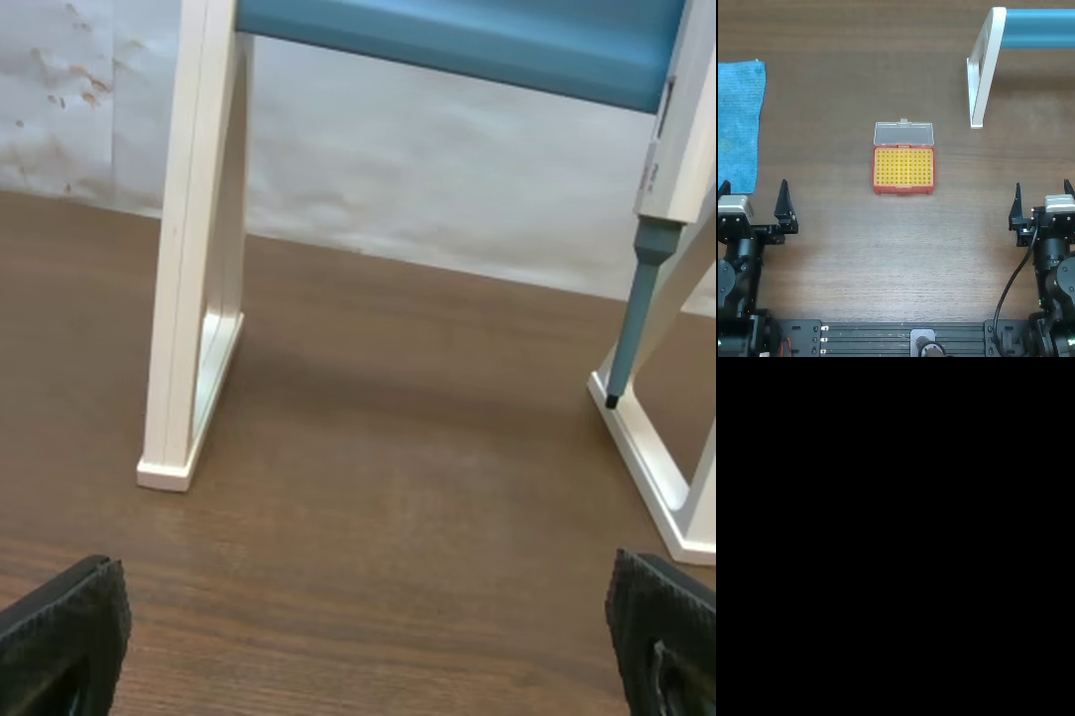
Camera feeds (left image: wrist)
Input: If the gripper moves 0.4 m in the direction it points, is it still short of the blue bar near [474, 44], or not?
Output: no
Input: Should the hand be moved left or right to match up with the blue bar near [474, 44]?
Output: Right, that's it.
